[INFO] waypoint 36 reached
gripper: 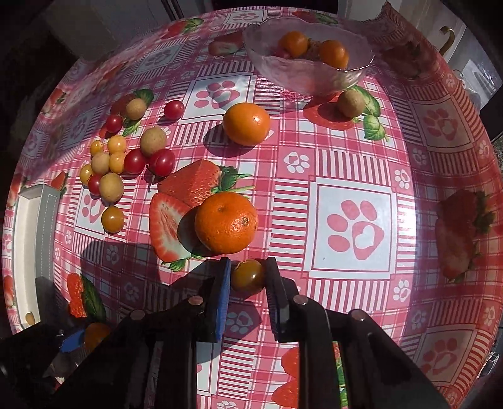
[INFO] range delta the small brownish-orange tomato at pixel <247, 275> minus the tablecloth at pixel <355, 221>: -2.4 centimeters
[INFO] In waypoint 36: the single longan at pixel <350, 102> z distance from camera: 12.6 centimeters
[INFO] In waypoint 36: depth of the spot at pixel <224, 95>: 16.6 centimeters
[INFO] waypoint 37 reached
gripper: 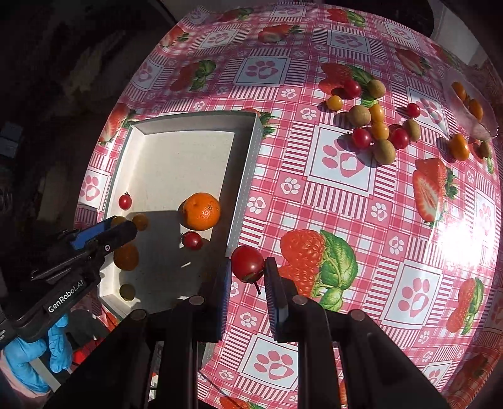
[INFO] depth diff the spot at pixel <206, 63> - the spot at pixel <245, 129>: 5.2 centimeters
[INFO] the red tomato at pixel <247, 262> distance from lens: 11.4 centimeters
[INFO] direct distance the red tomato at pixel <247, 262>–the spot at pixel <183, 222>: 13.6 centimeters
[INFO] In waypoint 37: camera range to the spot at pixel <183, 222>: 22.6 centimeters
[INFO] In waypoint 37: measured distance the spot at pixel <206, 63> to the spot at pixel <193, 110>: 11.8 centimeters
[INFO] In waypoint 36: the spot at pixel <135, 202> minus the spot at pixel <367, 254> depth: 3.5 centimeters
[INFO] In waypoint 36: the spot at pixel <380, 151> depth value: 13.4 centimeters
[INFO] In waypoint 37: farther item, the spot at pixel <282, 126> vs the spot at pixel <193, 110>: the spot at pixel <193, 110>
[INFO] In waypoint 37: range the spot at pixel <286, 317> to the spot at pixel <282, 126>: 20.2 centimeters
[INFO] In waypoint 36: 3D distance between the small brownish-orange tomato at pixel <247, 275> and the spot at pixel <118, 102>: 28.5 centimeters
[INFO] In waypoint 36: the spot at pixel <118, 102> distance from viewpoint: 19.8 centimeters
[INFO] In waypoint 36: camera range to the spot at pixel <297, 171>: 14.1 centimeters
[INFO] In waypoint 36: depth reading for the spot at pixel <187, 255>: 13.8 centimeters
